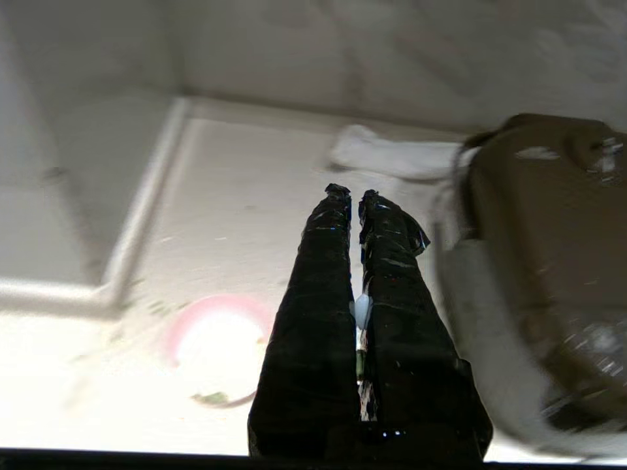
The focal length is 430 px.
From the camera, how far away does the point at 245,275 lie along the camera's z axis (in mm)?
564

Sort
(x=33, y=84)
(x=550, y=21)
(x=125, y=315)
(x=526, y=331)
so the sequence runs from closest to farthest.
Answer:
(x=33, y=84)
(x=526, y=331)
(x=125, y=315)
(x=550, y=21)

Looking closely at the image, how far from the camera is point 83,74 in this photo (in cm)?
36.9

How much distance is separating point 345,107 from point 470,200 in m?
0.36

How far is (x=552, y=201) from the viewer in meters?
0.43

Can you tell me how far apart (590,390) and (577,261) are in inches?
4.48

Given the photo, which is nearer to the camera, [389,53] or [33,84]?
[33,84]

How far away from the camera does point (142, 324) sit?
0.49 m

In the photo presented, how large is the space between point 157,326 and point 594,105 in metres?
0.80

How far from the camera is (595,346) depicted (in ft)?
1.14

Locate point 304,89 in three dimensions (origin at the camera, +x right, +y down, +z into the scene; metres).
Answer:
(-0.018, -0.255, 0.741)

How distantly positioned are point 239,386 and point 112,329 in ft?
0.53

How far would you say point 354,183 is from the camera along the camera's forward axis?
27.35 inches

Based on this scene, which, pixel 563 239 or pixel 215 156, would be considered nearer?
pixel 563 239

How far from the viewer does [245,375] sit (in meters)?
0.47

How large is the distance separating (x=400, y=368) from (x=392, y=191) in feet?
2.09

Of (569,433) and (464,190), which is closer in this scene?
(569,433)

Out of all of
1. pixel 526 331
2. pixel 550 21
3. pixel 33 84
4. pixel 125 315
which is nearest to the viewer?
pixel 33 84

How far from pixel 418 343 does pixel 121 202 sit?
48.2 cm

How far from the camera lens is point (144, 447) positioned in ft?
1.32

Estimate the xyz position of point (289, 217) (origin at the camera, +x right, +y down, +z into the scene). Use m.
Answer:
(-0.038, -0.026, 0.647)

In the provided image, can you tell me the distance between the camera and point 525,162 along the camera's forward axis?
0.46 m

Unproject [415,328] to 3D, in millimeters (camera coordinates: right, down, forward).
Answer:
(21, 19, 88)
